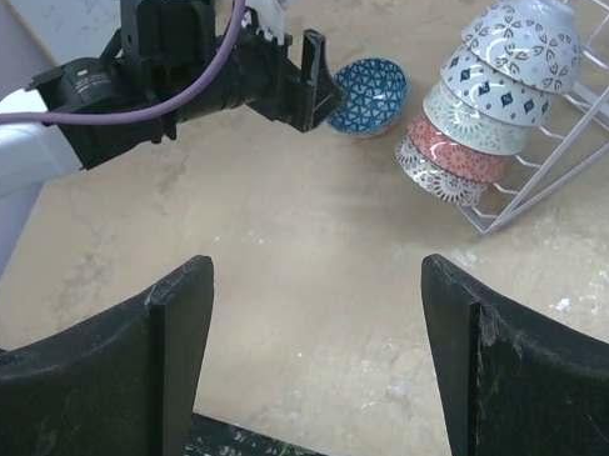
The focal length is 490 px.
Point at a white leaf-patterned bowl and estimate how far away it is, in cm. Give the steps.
Position in the image: (524, 35)
Endpoints: (482, 12), (580, 61)
Size in the image = sqrt((580 - 482)^2 + (61 - 12)^2) = 110 px
Physical size ≈ 9.4 cm
Distance = focal length * physical size / size in the image = 490 * 9.4 / 110 = 41.9 cm
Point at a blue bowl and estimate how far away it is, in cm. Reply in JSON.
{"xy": [374, 83], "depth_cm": 64.2}
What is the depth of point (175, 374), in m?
0.107
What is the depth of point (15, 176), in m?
0.371
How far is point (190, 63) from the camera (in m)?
0.407
